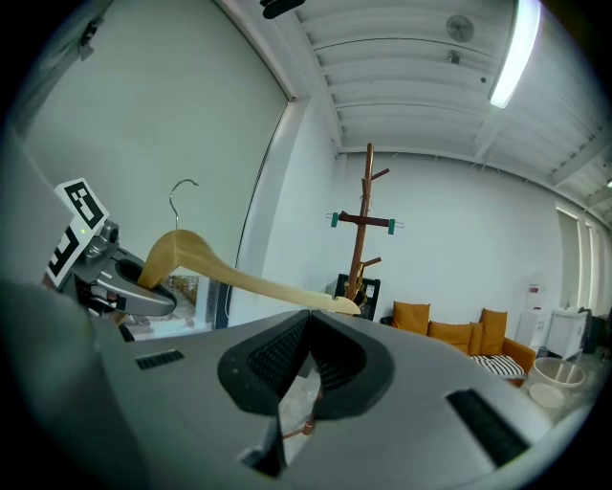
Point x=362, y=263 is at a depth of 53.3 centimeters.
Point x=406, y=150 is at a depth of 154.0 centimeters.
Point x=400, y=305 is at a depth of 127.2 centimeters.
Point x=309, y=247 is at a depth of 144.7 centimeters.
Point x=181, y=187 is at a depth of 54.0 centimeters.
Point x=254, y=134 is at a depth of 88.0 centimeters.
